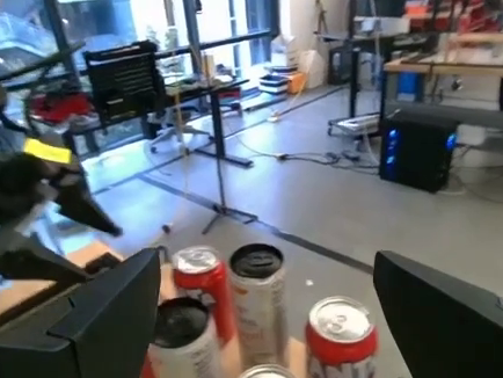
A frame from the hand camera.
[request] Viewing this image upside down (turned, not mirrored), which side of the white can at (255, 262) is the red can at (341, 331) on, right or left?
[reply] left
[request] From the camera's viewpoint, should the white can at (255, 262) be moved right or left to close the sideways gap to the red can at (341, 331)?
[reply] right
